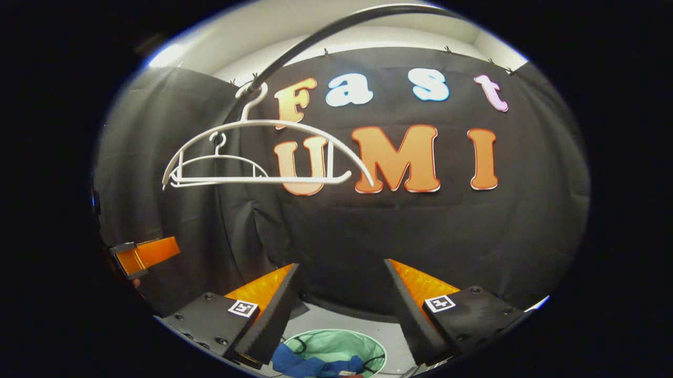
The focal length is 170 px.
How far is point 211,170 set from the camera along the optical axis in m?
0.67

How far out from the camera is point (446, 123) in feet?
1.83

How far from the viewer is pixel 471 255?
0.58 meters

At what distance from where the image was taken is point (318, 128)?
2.415ft

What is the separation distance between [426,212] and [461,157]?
1.044 feet

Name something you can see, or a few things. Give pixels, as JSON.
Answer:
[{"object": "dark rail", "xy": [315, 37]}, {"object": "blue clothes", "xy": [307, 365]}, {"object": "laundry hamper", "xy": [342, 344]}]

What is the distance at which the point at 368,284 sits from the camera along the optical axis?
30.57 inches

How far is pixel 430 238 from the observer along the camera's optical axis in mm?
648

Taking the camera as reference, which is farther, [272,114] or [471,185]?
[272,114]

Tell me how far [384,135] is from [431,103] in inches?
11.66

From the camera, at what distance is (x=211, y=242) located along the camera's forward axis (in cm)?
73.7

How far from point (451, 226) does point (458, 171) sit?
272 mm

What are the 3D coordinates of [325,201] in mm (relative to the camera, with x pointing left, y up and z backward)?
(62, -48, -778)

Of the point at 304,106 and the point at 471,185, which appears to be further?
the point at 304,106

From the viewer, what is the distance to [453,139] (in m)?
0.56

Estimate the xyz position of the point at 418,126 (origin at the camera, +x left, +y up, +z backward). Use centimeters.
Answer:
(-33.4, 31.5, -60.2)

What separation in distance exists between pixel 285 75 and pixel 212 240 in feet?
3.89
